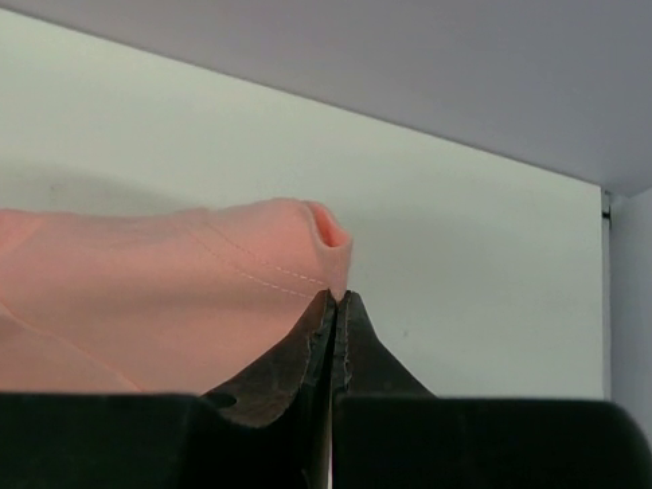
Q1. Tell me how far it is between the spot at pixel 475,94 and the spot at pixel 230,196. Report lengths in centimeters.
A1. approx 22.9 centimeters

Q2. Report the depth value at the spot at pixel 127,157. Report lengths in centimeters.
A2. Around 44.5 centimeters.

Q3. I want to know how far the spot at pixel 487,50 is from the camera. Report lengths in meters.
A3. About 0.394 meters.

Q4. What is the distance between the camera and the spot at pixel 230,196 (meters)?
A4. 0.458 meters from the camera.

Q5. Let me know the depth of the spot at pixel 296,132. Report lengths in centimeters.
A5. Close to 48.9 centimeters.

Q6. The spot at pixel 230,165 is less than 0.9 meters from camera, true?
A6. yes

